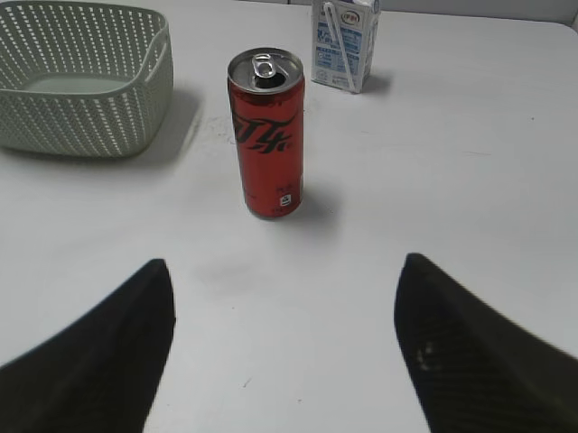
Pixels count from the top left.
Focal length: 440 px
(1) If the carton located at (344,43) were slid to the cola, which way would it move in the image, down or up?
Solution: down
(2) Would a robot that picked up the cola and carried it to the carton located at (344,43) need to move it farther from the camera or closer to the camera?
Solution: farther
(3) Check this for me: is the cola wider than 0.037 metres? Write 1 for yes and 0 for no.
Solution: 1
